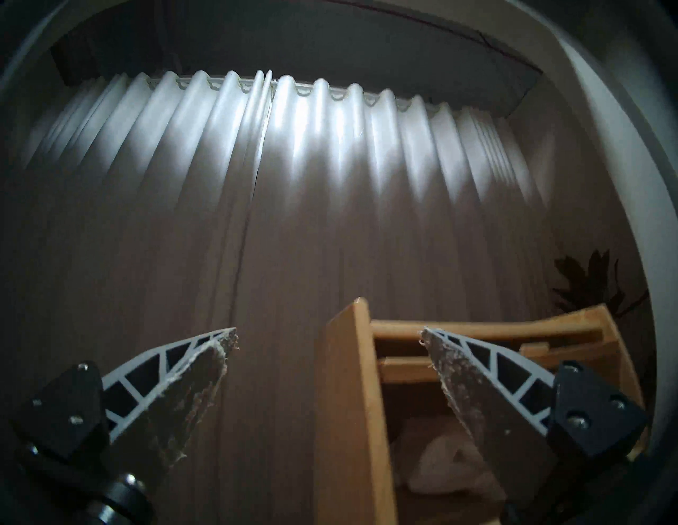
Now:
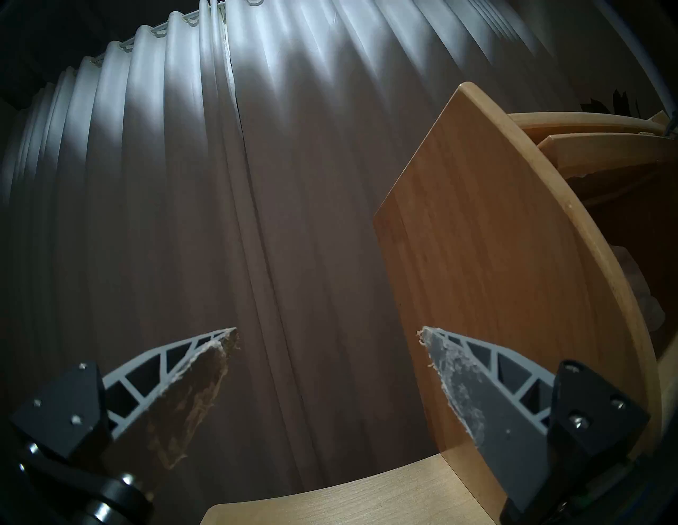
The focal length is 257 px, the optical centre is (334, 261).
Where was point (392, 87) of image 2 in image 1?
[388, 207]
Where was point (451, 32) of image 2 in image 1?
[455, 170]
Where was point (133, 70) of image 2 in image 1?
[180, 110]
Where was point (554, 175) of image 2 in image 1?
[372, 388]
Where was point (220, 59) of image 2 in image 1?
[255, 134]
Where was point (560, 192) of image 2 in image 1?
[369, 402]
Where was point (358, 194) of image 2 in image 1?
[331, 289]
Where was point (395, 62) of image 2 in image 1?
[397, 187]
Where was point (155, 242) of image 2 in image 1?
[137, 271]
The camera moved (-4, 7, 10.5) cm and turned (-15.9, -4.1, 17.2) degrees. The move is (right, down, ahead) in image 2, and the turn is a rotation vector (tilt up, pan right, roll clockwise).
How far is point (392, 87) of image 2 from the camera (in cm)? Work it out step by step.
Match in image 1: (388, 207)
Lens distortion: too large to triangulate
Depth ≈ 112.3 cm
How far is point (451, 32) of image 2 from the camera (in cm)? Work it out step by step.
Match in image 1: (455, 170)
Lens distortion: too large to triangulate
Depth ≈ 119.7 cm
